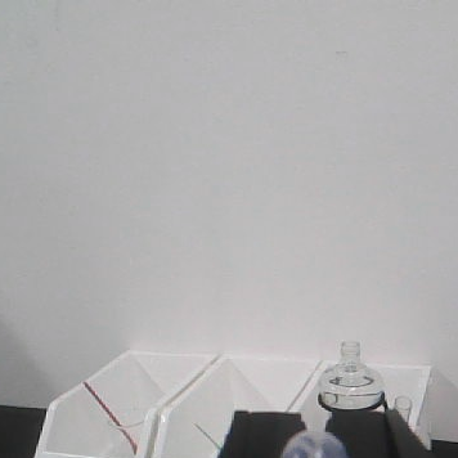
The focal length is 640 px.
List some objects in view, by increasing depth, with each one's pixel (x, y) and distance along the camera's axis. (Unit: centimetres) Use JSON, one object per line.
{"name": "clear glass bottle", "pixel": [348, 385], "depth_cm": 73.6}
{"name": "white plastic bin", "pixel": [411, 381], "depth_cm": 84.5}

